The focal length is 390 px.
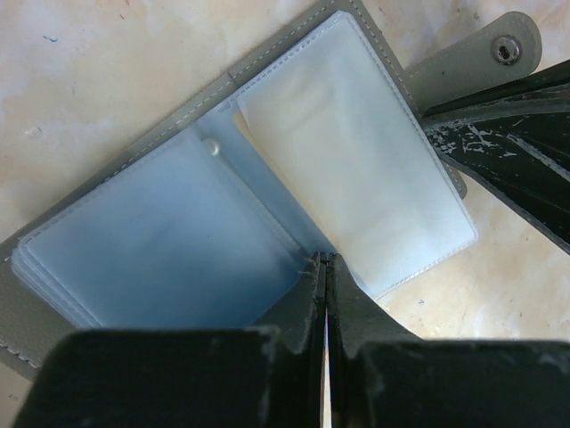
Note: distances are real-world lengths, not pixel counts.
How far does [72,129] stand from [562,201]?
16.5 cm

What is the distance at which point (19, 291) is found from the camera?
4.96 inches

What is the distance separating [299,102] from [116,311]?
0.092 m

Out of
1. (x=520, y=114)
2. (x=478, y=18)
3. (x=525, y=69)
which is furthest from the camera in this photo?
(x=478, y=18)

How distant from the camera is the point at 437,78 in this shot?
0.155m

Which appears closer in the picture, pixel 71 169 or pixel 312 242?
pixel 71 169

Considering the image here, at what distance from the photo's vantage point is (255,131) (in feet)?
0.454

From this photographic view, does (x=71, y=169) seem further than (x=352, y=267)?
No

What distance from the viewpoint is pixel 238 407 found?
0.098 ft

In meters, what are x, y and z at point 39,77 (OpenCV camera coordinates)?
(-0.071, -0.040, 0.120)

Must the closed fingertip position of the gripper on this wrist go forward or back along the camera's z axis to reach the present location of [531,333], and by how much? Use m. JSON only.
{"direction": "forward", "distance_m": 0.054}

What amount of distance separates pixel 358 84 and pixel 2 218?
0.122 metres

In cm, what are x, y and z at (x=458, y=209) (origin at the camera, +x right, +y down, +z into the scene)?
(7.0, -0.2, 14.8)

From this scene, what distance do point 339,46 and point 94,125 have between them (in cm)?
8.6

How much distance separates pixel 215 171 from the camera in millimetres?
132

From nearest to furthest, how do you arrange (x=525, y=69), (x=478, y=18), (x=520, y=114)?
(x=520, y=114)
(x=525, y=69)
(x=478, y=18)

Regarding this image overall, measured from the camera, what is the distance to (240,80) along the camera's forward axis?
0.137 metres

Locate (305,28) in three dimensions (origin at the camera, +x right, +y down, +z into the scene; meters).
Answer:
(0.008, -0.069, 0.141)

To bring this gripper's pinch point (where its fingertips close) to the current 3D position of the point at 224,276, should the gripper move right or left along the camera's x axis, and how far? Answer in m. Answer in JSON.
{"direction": "left", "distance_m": 0.037}

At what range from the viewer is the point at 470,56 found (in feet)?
0.489

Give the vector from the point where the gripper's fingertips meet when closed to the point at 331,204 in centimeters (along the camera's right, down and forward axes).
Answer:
(0.2, -2.3, 0.0)

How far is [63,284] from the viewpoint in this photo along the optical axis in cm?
12.3

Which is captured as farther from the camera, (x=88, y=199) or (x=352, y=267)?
(x=352, y=267)

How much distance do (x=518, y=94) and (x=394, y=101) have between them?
4.3 cm

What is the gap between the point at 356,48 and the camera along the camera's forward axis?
137mm

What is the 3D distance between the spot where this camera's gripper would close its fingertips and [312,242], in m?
0.010

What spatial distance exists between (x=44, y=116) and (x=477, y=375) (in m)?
0.133
